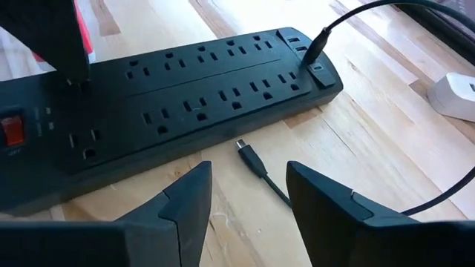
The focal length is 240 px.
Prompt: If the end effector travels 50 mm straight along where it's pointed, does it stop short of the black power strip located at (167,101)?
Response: yes

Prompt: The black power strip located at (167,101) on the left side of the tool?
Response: yes

